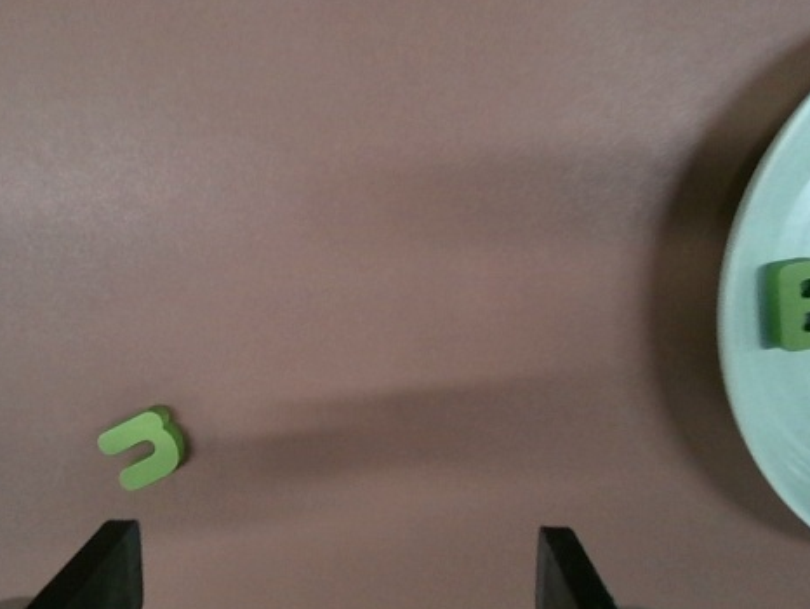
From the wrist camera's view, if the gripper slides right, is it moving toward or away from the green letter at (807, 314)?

toward

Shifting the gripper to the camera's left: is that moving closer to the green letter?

no

